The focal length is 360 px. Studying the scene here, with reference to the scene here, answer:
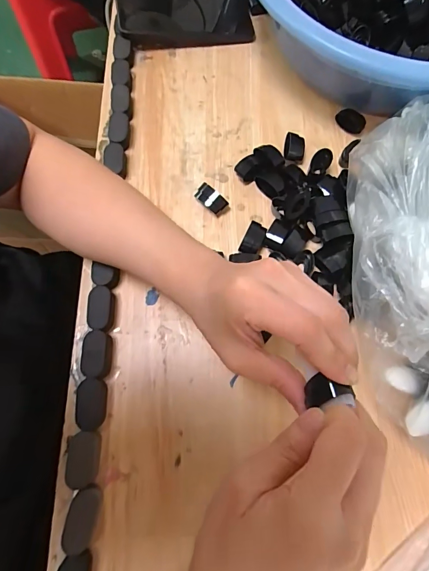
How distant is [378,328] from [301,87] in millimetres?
315

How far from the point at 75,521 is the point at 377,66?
0.440m

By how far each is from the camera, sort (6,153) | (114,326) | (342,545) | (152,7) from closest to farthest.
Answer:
(342,545)
(6,153)
(114,326)
(152,7)

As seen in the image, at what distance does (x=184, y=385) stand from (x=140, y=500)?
0.084 meters

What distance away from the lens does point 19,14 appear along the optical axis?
84.5cm

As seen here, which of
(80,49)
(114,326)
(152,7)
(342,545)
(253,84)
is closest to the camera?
(342,545)

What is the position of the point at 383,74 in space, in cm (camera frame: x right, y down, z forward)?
(16.3, -20.4, 31.0)

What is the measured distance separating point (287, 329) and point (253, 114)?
31.1cm

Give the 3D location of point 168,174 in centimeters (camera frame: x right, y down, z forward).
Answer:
(-4.5, -12.0, 38.1)

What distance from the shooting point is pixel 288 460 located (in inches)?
7.47

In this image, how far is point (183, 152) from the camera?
0.388 metres

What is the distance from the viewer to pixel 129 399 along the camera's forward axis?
1.061 feet

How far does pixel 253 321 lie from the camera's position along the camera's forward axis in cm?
19.4

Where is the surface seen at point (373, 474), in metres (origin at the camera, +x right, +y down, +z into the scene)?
(0.079, 0.091, 0.181)

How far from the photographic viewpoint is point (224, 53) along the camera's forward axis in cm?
42.7

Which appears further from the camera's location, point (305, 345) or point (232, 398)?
point (232, 398)

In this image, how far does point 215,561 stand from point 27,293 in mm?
367

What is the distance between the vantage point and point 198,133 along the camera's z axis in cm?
39.4

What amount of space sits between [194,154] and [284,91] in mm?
144

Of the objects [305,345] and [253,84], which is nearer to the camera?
[305,345]

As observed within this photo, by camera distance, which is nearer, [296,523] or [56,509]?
[296,523]

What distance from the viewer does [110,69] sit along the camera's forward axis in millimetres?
402

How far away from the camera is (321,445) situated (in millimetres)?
174
